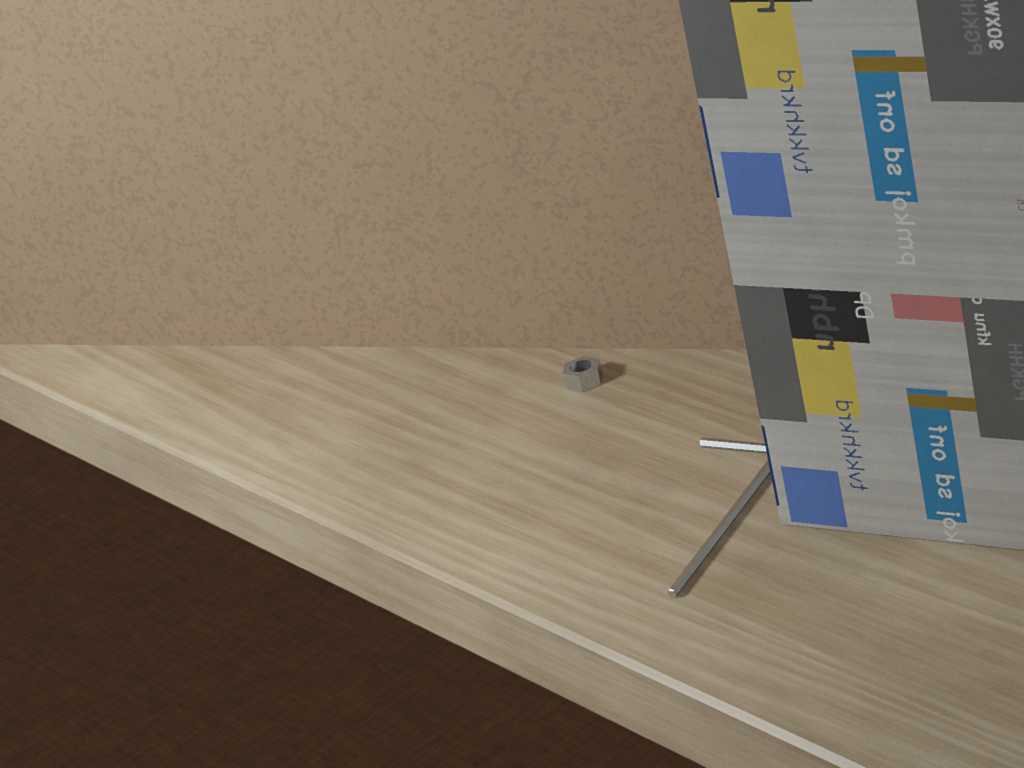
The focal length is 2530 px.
Which is the more faraway one, pixel (408, 641) or the hex key at (731, 512)?
Answer:
Pixel (408, 641)
Which is the more faraway one, pixel (709, 53) or the nut at (582, 374)?
Answer:
The nut at (582, 374)
Which is the more faraway one, pixel (597, 56) or pixel (21, 606)?
Answer:
Pixel (21, 606)
Kindly provide the distance between the hex key at (731, 512) and the nut at (582, 374). Roughly is fine.
Answer:
About 11 centimetres
